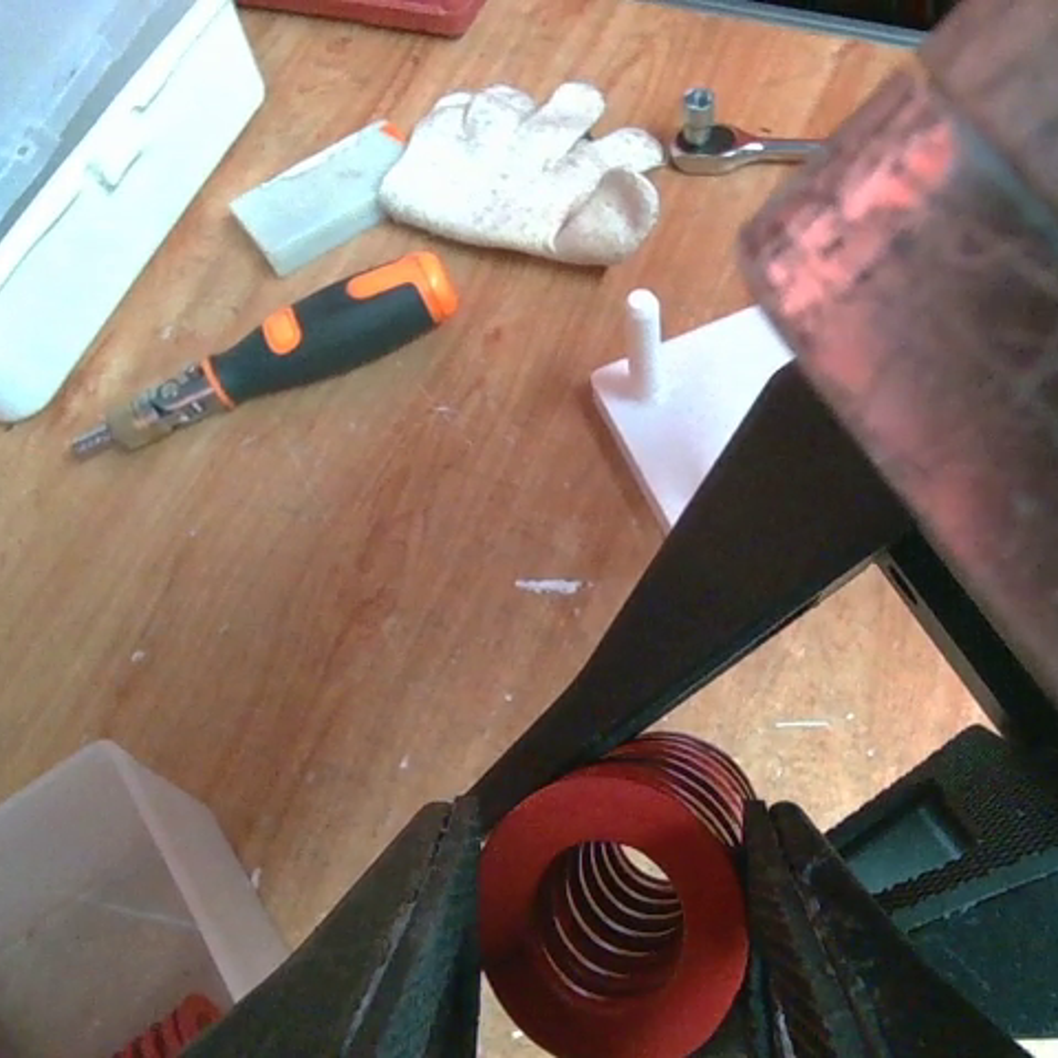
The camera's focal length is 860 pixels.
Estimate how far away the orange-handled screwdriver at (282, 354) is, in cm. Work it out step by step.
True span ≈ 19.2 cm
Opposite edges: (73, 451), (449, 278)
Apparent span = √((449 − 73)² + (451 − 278)²) = 414 px
Distance from the camera = focal length × true span / apparent span = 860 × 19.2 / 414 = 39.9 cm
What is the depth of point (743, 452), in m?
0.09
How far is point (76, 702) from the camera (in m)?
0.35
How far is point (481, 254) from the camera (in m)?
0.44
